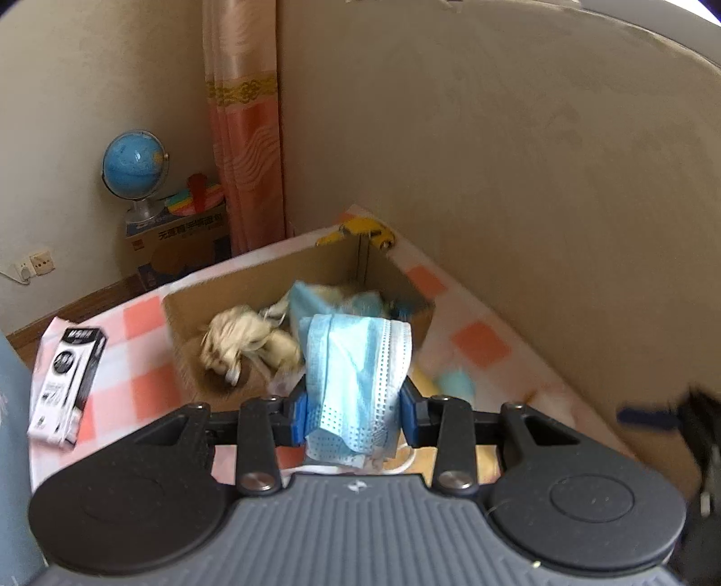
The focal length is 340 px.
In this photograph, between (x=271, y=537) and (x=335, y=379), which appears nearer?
(x=271, y=537)

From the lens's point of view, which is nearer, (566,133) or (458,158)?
(566,133)

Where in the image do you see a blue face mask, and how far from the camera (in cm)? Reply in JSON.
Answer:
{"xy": [356, 374], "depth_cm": 12.8}

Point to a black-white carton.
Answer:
[66,383]

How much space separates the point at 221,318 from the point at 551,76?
0.392m

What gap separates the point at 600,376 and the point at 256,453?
35.9 centimetres

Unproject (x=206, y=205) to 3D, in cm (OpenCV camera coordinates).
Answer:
(-44.8, -29.1, 90.7)

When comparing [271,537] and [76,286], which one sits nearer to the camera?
[271,537]

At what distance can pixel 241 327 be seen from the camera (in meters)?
0.288

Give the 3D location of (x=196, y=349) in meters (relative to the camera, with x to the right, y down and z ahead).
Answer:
(-0.165, 0.048, 0.318)

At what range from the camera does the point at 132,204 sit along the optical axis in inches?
36.44

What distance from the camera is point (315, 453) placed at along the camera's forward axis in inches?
4.76

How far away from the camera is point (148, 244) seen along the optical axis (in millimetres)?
853

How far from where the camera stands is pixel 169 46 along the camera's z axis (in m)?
0.691

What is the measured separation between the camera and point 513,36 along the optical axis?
22.4 cm

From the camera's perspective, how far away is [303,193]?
770 mm

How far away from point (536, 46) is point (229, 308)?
409 mm

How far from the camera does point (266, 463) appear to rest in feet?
0.220

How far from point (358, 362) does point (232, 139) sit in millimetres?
734

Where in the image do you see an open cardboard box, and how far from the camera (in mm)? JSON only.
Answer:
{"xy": [280, 275], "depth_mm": 349}
